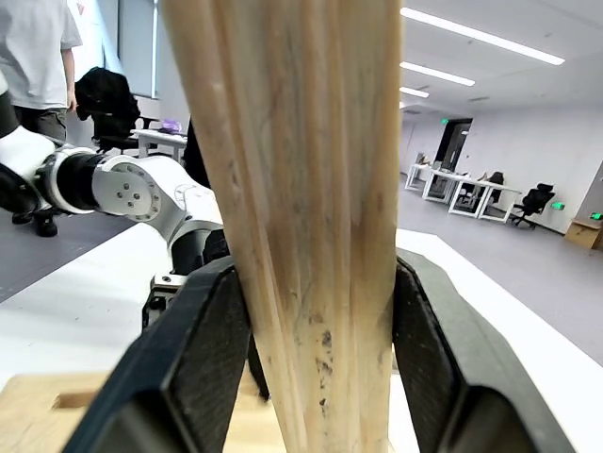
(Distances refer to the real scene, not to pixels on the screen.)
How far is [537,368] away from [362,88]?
0.440 metres

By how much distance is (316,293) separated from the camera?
3.06 inches

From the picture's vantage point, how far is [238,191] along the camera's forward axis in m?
0.069

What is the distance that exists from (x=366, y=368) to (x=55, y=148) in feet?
1.313

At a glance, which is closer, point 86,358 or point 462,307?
point 462,307

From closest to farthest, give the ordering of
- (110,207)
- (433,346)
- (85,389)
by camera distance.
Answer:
(433,346) → (85,389) → (110,207)

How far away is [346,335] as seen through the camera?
0.269 ft

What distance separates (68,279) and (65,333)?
0.332 ft

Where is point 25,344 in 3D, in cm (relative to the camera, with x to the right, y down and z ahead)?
(-25.2, 9.2, 24.9)

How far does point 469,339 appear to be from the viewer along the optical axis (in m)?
0.056

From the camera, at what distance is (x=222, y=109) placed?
6.4cm

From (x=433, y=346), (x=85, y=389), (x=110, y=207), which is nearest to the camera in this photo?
(x=433, y=346)

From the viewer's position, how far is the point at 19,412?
0.189m

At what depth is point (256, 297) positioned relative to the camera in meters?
0.080

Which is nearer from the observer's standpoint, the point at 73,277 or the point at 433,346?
the point at 433,346

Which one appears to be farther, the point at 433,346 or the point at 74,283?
the point at 74,283

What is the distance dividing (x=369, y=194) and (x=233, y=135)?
0.035 metres

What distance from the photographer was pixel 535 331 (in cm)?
43.6

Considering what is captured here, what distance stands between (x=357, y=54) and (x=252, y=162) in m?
0.032

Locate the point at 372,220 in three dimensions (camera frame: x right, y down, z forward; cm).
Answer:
(1.5, -0.5, 7.0)

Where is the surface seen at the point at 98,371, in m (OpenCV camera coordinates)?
(-0.176, 0.108, 0.235)

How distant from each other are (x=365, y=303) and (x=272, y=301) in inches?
1.00

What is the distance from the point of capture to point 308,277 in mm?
76
